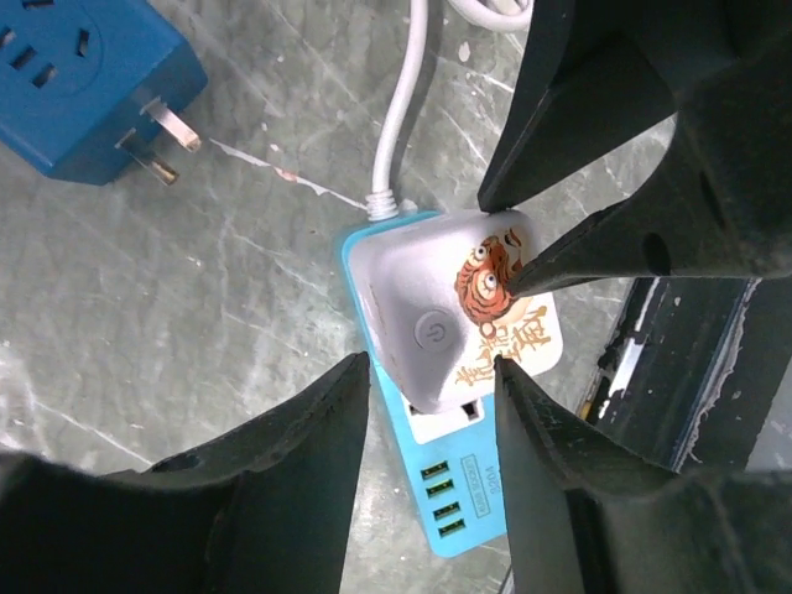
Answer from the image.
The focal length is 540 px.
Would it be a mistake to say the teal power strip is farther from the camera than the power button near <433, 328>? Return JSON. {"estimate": "no"}
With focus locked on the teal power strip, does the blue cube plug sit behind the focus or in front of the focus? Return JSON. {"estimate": "in front of the focus"}
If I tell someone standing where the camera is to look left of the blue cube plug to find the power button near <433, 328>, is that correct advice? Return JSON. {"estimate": "no"}
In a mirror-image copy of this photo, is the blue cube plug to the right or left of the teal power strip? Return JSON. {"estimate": "right"}
